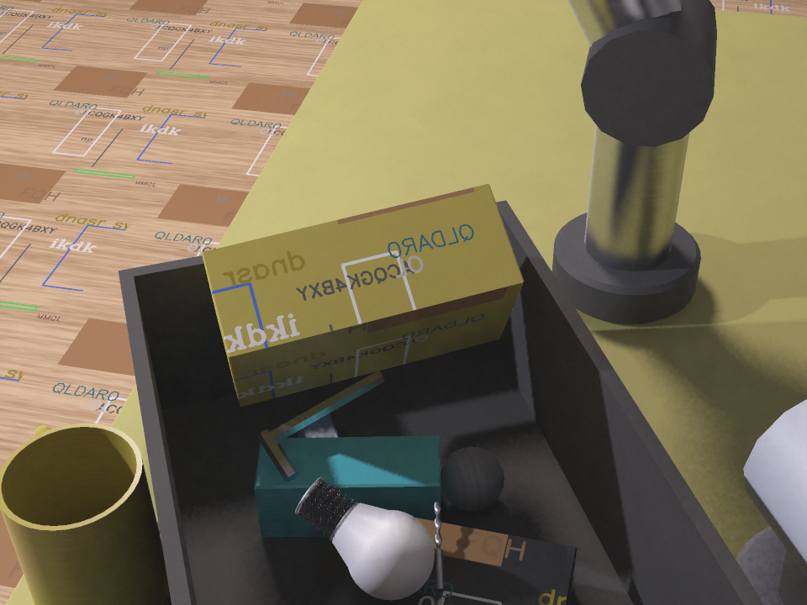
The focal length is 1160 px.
Estimate, in the real 3D scene, the distance from the hex key near <308, 417> to the mug near <78, 491>.

0.142 m

Can you tell how far the hex key near <308, 417> is from the camera?

0.700 m

Depth estimate for the bulb near <371, 541>, please.

0.608 m

How much further from the lens than the mug near <78, 491> is the point at <154, 86>?

1.791 m

Is the point at <153, 155> less than 5 m out from the lens? Reply YES or NO.

YES

What's the depth of the point at <509, 481> in this frame?

0.747 m

What's the straight distance from the point at <475, 518> over to the bulb near <371, 541>?

0.130 m

Looking at this photo, would you say the point at <261, 429> is nearer to the camera than the point at <160, 457>? Reply YES or NO.

NO

